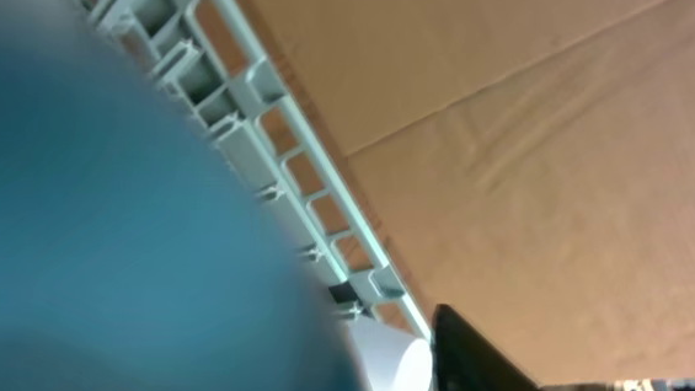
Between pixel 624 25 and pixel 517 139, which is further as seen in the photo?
pixel 517 139

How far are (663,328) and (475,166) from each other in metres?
0.278

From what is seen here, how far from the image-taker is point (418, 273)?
22.00 inches

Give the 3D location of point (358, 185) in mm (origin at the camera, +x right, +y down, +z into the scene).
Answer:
(15, -14, 537)

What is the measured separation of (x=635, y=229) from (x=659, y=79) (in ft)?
0.502

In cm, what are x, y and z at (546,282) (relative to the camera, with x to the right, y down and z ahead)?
(24.0, 10.5, 48.2)

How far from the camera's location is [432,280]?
556mm

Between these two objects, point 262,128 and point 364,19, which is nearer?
point 262,128

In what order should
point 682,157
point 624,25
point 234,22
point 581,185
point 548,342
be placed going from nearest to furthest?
point 234,22 < point 624,25 < point 682,157 < point 581,185 < point 548,342

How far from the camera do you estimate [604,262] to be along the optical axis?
441 mm

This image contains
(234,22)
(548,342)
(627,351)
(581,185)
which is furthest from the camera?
(548,342)

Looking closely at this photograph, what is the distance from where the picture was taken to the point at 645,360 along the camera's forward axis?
0.475 m

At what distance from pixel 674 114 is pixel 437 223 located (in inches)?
10.19

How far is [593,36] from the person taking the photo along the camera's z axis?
353 mm

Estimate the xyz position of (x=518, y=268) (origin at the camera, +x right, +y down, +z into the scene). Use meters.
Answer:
(0.209, 0.090, 0.490)

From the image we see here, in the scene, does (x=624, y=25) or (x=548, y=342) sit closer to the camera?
(x=624, y=25)

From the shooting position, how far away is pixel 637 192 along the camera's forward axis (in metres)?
0.394

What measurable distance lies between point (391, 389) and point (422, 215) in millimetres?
267

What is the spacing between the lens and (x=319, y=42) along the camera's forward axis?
0.467 meters

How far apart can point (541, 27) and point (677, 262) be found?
0.277m

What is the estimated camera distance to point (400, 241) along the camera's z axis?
1.798 feet

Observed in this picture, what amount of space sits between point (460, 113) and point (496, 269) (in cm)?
20.6

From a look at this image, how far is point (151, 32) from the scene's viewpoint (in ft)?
1.018
